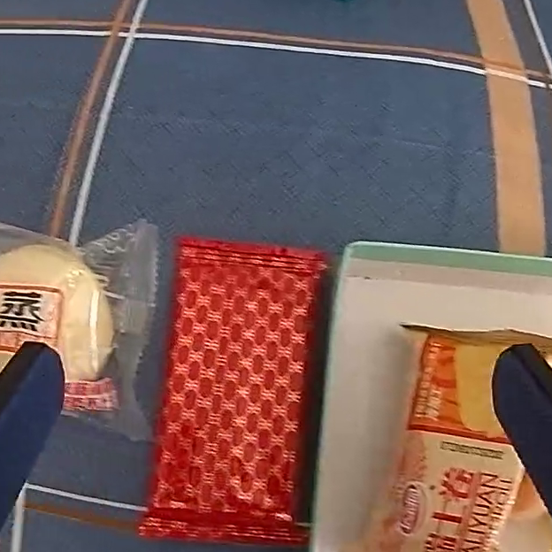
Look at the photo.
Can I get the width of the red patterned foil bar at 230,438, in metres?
0.053 m
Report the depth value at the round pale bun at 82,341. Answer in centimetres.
16.9 cm
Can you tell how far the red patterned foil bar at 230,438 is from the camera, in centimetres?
18.3 cm
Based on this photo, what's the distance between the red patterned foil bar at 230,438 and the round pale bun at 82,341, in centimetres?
6.3 cm
